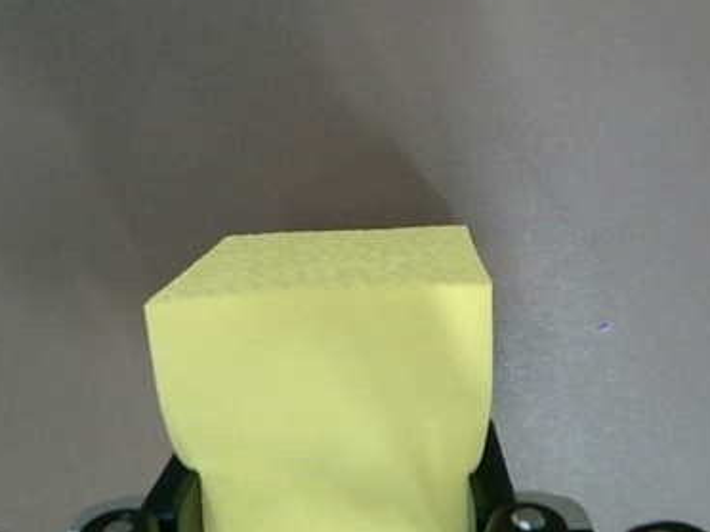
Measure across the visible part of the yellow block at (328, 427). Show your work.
Physical span ~ 5.5 cm
Edge pixels: (169, 434), (488, 421)
Span in pixels = sqrt((488 - 169)**2 + (434 - 421)**2) = 319 px
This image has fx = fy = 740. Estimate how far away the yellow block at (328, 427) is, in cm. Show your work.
Distance = focal length * physical span / span in pixels = 740 * 5.5 / 319 = 12.8 cm
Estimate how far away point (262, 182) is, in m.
0.19
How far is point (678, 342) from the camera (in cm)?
19.9
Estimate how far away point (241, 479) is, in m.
0.13
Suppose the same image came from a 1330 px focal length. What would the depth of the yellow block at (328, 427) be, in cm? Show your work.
Distance = focal length * physical span / span in pixels = 1330 * 5.5 / 319 = 22.9 cm
